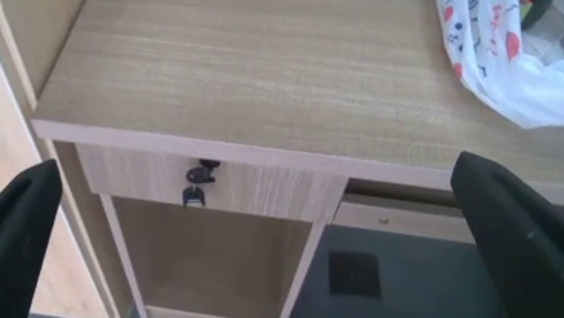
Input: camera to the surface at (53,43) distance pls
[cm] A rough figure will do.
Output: It's roughly 50 cm from the lens.
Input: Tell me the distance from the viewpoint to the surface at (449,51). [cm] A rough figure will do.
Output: 55 cm, roughly.
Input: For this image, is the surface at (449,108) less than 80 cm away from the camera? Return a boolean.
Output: true
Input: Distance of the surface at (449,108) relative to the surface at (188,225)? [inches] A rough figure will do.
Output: Close to 26 in.
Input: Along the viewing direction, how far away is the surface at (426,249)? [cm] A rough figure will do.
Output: Depth: 127 cm.
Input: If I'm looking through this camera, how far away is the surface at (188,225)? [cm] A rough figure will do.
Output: It's roughly 106 cm from the lens.
